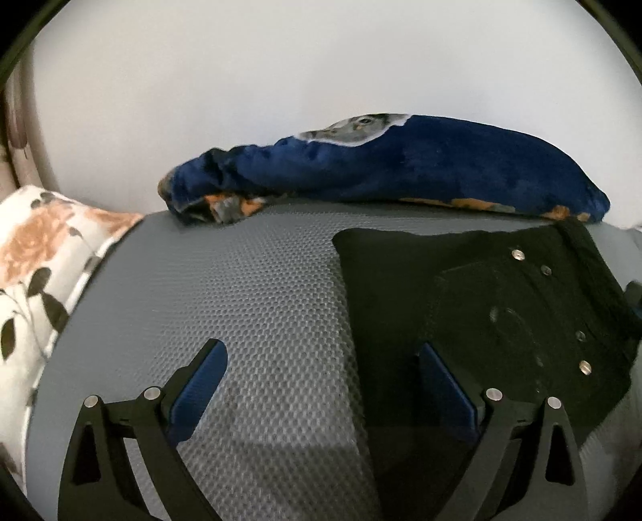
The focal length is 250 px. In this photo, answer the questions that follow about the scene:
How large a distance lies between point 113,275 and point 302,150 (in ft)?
0.933

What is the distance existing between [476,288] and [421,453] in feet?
0.370

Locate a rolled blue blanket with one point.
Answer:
(401, 168)

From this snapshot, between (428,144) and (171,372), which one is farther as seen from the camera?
(428,144)

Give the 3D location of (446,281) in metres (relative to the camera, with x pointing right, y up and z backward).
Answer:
(0.086, -0.007, -0.155)

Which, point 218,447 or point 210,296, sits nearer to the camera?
point 218,447

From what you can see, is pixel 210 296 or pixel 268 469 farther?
pixel 210 296

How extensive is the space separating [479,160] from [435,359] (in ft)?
0.845

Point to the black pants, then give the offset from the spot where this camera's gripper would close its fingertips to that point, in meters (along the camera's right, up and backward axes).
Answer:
[482, 312], offset (0.104, 0.008, -0.004)

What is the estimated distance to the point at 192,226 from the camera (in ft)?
0.958

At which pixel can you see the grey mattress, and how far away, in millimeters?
[260,288], 208 millimeters

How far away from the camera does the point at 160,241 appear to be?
27.6 cm

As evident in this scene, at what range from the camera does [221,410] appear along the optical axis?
5.18 inches

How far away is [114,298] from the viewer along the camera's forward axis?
205 mm

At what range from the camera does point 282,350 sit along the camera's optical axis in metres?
0.164

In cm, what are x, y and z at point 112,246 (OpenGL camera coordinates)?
(-32.9, 3.9, -28.2)

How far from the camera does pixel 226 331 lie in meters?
0.177

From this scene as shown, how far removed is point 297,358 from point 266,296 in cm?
6.4

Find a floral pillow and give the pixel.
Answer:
[36,272]

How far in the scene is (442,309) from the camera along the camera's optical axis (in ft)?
0.463

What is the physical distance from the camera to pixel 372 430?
10.6 centimetres
